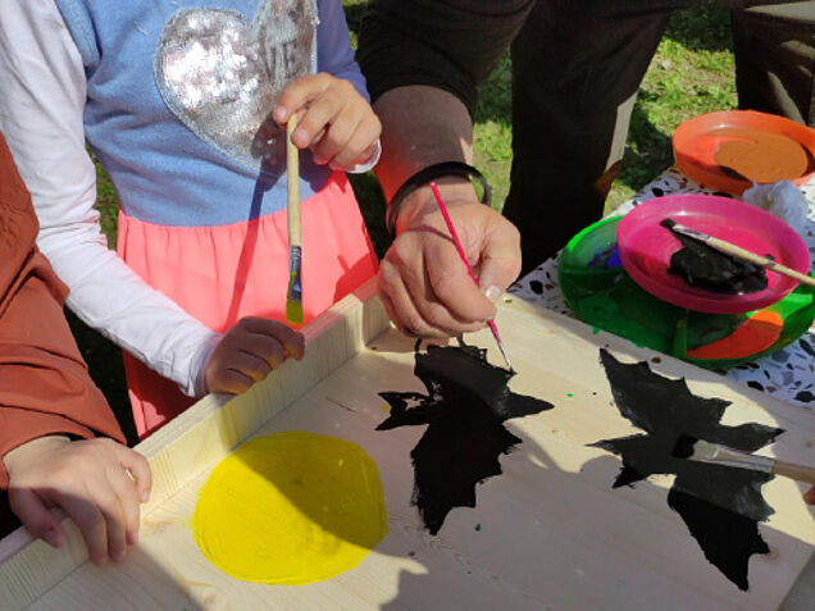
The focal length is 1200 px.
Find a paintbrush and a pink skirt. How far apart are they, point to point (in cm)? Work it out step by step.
Paintbrush: at (294, 228), depth ≈ 85.0 cm
Pink skirt: at (242, 277), depth ≈ 99.1 cm
Difference across the image ≈ 6.4 cm
Depth difference = 99.1 − 85.0 = 14.1 cm
Total distance = √(difference across the image² + depth difference²) = √(6.4² + 14.1²) = 15.5 cm
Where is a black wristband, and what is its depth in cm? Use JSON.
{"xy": [429, 177], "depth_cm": 96.0}
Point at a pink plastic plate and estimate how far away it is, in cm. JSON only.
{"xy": [715, 223], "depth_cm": 102.3}
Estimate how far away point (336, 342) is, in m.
0.870
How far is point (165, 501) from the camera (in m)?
0.786
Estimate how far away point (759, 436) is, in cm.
82.5
